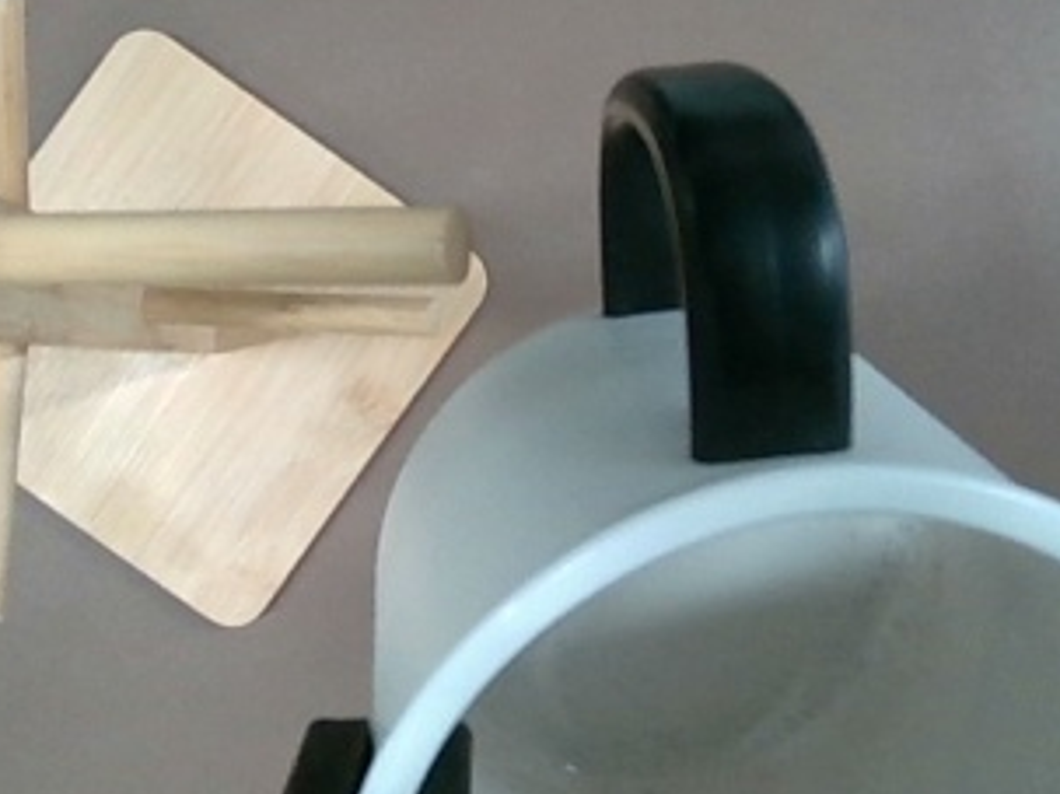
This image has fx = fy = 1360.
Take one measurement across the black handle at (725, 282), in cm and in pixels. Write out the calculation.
Physical size ≈ 4.1 cm
Opposite edges: (715, 63), (734, 465)
Apparent size = √((734 − 715)² + (465 − 63)²) = 402 px
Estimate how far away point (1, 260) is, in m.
0.189
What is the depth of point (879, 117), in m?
0.505
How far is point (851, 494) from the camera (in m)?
0.124
